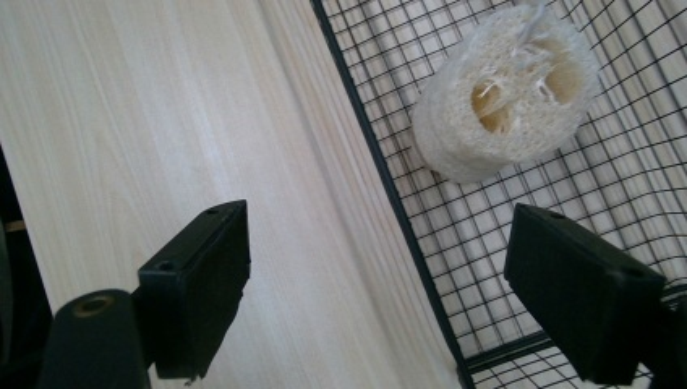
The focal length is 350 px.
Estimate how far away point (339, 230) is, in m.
0.226
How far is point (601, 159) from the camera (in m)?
0.214
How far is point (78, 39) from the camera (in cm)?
25.3
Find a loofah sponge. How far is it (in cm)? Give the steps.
Location: (501, 107)
Opposite edges: (457, 48), (550, 150)
Apparent span = √((550 - 457)² + (150 - 48)²) = 138 px
Physical span ≈ 5.7 cm
Depth = focal length × physical span / apparent span = 350 × 5.7 / 138 = 14.5 cm
